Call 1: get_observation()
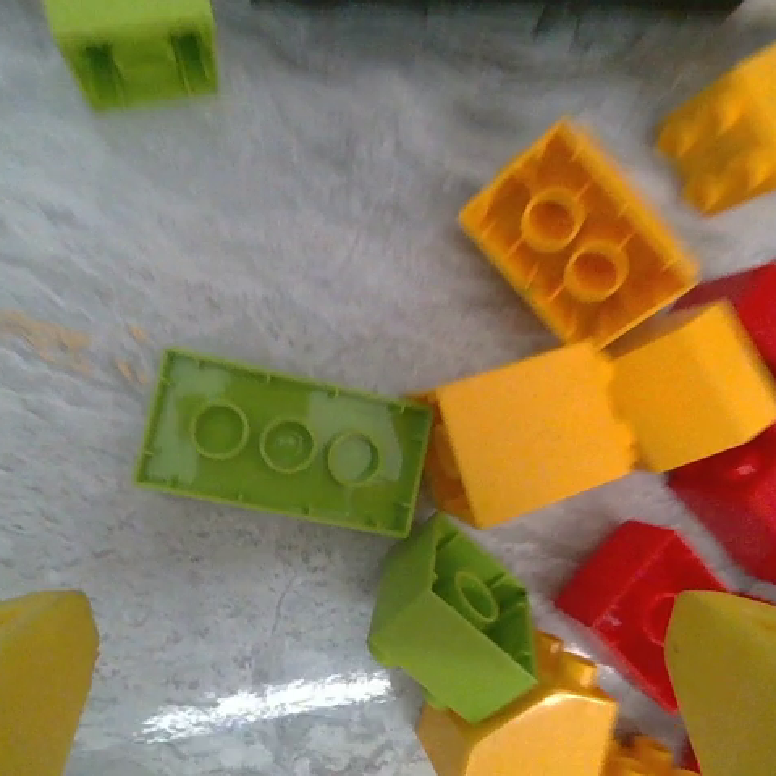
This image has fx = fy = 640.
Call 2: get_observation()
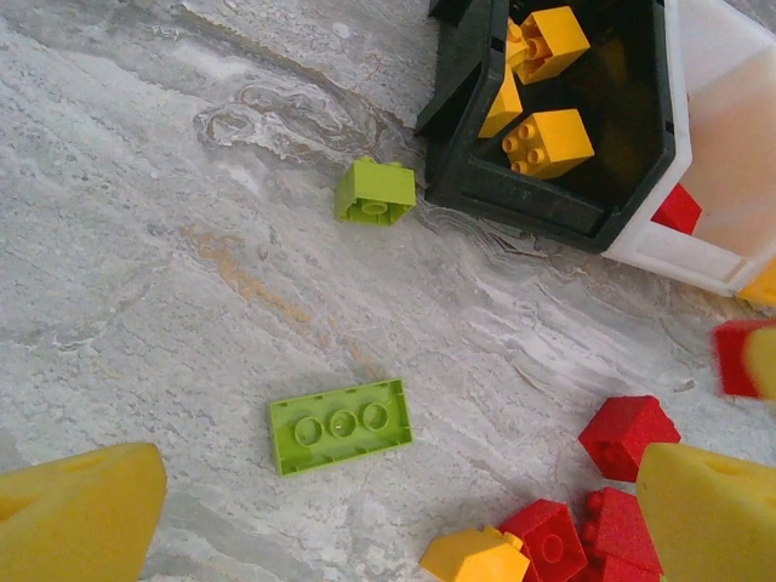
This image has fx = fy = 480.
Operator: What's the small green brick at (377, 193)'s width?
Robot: around 0.040 m
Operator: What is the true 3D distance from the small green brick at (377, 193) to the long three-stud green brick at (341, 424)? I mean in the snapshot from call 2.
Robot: around 0.110 m
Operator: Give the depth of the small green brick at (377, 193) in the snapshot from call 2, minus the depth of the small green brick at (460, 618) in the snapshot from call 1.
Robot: 0.097 m
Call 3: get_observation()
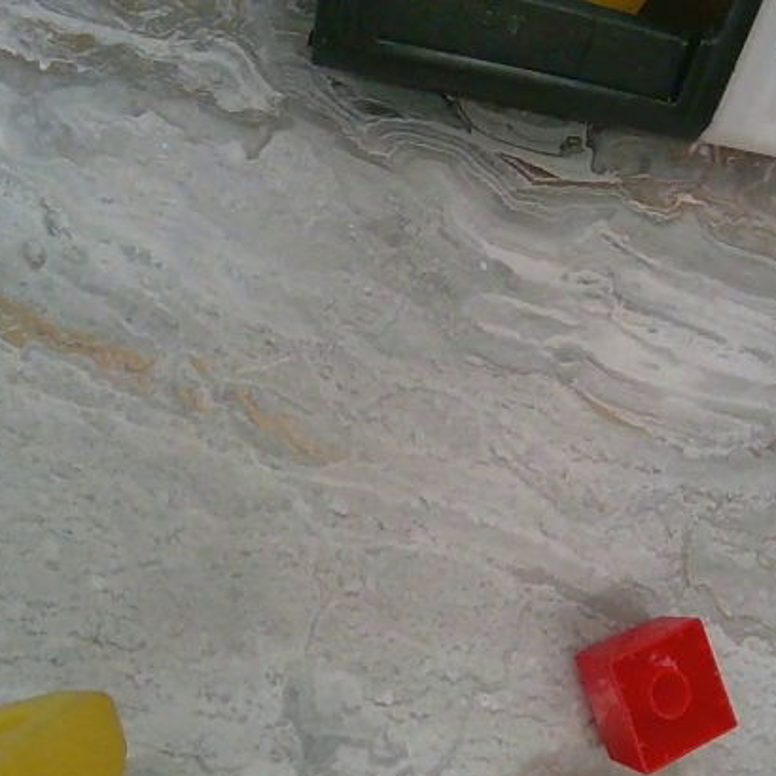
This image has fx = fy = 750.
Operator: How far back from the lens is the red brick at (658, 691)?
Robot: around 0.200 m
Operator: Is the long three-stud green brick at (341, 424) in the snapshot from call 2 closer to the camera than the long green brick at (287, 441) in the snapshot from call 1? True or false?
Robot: false
